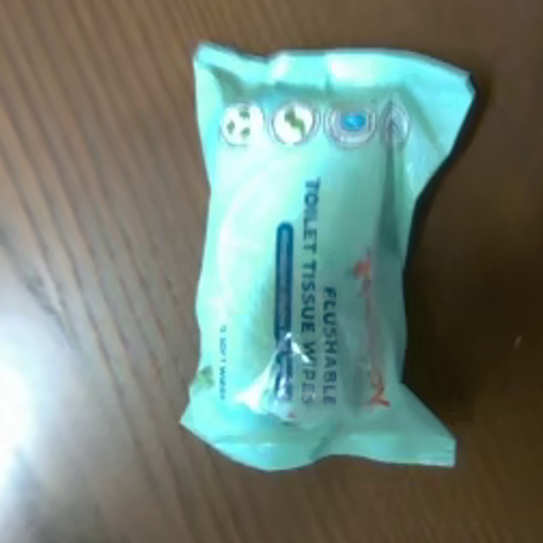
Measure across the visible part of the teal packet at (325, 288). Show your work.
True size: about 11.9 cm
Opposite edges: (320, 457), (334, 50)
Apparent size = sqrt((334 - 320)^2 + (457 - 50)^2) = 407 px
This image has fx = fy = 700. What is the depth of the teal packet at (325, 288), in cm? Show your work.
Distance from the camera = focal length * true size / apparent size = 700 * 11.9 / 407 = 20.5 cm
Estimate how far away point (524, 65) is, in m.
0.218
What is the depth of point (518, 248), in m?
0.227
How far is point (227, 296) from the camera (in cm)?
19.9
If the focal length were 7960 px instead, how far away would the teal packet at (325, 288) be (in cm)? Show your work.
Distance from the camera = focal length * true size / apparent size = 7960 * 11.9 / 407 = 232.7 cm
